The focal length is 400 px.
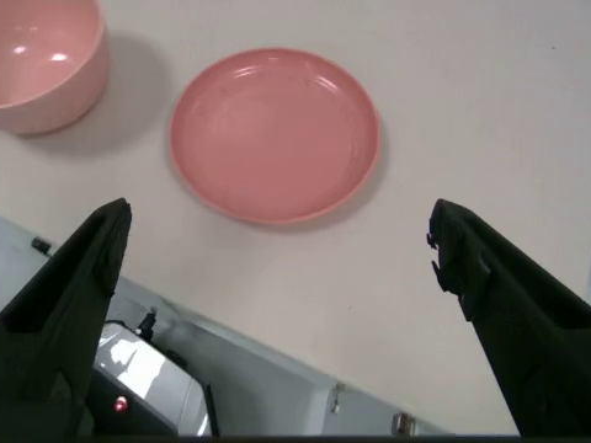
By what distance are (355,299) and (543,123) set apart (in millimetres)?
223

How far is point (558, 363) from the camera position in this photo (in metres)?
0.078

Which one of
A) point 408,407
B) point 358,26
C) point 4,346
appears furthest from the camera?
point 358,26

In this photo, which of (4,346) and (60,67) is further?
(60,67)

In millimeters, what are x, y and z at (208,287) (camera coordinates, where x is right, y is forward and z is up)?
(-62, 281, -47)

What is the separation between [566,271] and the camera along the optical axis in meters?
0.301

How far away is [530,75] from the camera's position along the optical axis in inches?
14.71

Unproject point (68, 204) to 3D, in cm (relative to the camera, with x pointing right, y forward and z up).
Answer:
(-18.0, 30.1, 1.3)

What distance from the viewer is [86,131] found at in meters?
0.329

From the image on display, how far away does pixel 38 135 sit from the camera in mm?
325

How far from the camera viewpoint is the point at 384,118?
1.138ft

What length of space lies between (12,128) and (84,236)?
0.257 meters

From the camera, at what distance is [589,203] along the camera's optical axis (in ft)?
1.062

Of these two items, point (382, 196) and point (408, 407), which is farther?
point (382, 196)

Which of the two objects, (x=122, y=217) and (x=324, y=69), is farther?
(x=324, y=69)

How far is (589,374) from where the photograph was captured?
2.84 inches

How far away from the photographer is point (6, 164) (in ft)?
1.027

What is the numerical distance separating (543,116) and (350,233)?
0.199m

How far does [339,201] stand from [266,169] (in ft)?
0.219

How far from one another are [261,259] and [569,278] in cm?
21.5

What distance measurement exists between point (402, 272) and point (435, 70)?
19.4 centimetres

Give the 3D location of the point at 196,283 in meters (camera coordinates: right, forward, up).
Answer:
(-0.071, 0.281, -0.044)

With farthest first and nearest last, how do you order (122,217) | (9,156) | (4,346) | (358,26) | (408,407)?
(358,26) → (9,156) → (408,407) → (122,217) → (4,346)
